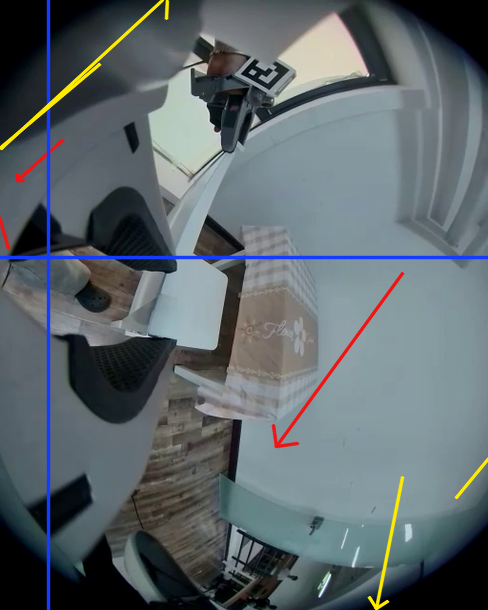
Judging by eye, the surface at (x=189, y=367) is 94.4 cm from the camera.
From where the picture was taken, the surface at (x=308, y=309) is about 76.2 cm away.
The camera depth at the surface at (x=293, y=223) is 107.7 cm.
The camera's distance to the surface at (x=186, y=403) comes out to 85.8 cm.
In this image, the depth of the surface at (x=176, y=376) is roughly 85.0 cm.
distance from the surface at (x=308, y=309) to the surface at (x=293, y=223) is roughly 76.9 cm
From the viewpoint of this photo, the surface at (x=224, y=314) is 126.7 cm away.
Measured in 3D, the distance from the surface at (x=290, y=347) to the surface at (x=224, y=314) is 85.1 cm.
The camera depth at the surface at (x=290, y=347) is 49.7 cm.
